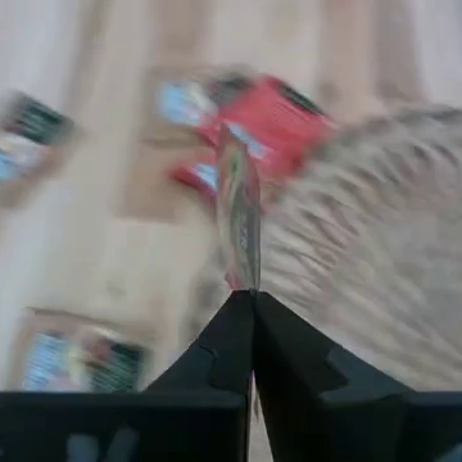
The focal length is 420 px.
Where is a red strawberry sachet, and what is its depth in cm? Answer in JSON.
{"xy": [276, 121], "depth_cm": 29.0}
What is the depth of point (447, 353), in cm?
23.5
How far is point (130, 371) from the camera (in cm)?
23.9
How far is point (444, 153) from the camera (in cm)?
28.5
